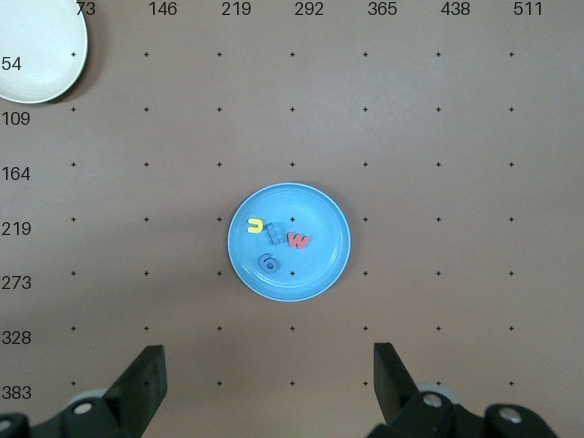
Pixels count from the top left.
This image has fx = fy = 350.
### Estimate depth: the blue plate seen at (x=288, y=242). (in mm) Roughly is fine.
590 millimetres

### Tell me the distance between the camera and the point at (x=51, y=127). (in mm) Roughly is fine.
562 millimetres

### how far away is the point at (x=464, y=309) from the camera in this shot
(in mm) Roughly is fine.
614 millimetres

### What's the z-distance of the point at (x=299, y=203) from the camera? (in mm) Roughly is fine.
578 millimetres

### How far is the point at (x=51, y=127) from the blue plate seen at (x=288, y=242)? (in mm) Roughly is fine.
425 millimetres

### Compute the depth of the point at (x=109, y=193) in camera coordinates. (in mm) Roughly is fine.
582 millimetres

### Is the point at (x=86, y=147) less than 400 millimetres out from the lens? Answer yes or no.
no

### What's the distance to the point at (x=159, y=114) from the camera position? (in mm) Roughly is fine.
558 millimetres

